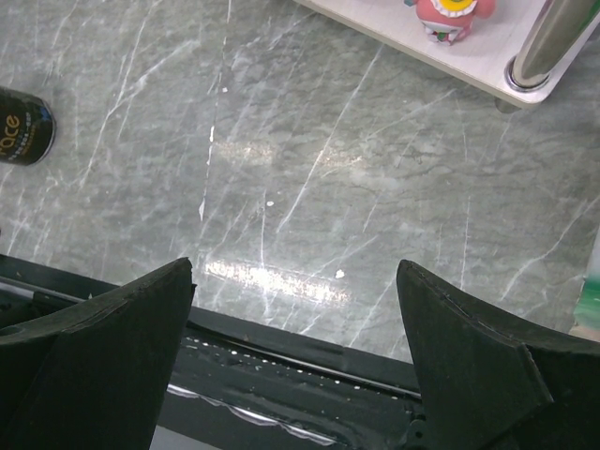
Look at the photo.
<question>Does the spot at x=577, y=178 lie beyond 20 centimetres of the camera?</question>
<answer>yes</answer>
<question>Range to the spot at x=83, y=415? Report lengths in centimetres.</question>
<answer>7.9 centimetres</answer>
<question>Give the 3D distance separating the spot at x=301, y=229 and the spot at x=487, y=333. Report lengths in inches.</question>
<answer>12.7 inches</answer>
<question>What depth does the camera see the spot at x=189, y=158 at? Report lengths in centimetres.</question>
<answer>43.8 centimetres</answer>
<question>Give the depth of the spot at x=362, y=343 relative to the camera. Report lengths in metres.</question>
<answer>0.373 metres</answer>
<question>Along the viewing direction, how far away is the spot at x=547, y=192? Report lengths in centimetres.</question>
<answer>31.9 centimetres</answer>
